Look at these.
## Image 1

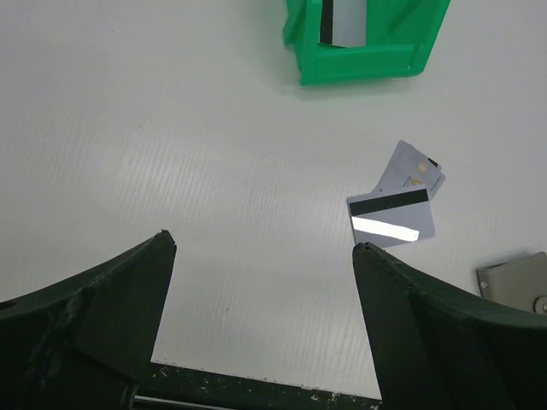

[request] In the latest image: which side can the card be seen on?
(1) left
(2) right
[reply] (2) right
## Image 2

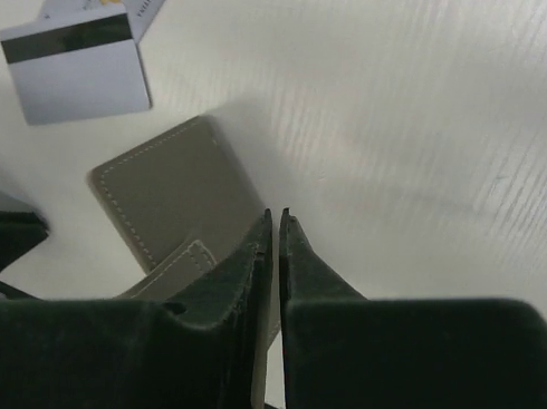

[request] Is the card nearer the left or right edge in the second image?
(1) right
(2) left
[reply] (2) left
